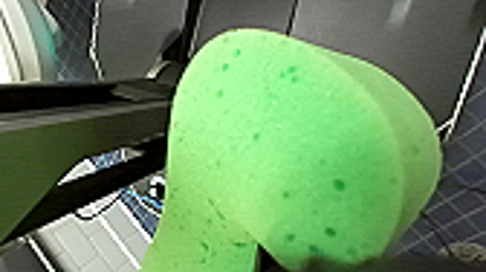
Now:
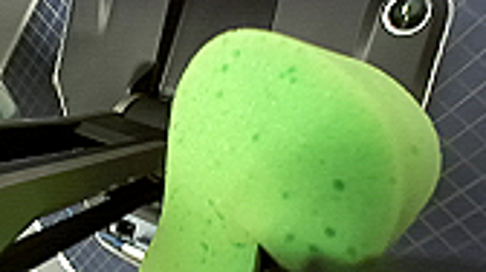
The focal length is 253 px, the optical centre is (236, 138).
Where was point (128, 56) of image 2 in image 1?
[158, 23]
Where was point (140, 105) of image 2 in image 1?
[171, 70]
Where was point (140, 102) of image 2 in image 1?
[171, 67]
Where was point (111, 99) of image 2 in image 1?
[143, 65]
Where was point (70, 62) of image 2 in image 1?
[105, 32]
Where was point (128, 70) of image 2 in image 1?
[158, 38]
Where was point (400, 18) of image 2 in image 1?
out of view
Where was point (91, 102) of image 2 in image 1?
[124, 71]
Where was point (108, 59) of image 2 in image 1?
[139, 27]
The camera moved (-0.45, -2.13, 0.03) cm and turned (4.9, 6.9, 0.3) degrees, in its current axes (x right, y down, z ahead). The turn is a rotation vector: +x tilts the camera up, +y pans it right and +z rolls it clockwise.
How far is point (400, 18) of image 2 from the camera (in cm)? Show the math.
Same point in image 1: out of view, so can't triangulate
Estimated depth ~ 32.9 cm
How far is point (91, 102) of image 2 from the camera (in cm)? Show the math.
Same point in image 1: (124, 71)
Lens distortion: small
Without the rotation = (124, 71) rotated by (-4.9, -6.9, -0.3) degrees = (88, 91)
Disparity in y = 91 - 102 = -11 px
Pixels from centre = 91 - 138 = -47 px
Depth = (focal length * move down - pixels from centre * move ahead) / disparity = (253 * (-2.13) - (-47) * 0.03) / (-11) = (-538.89 - (-1.41)) / (-11) = -537.48 / (-11) = 48.9 cm
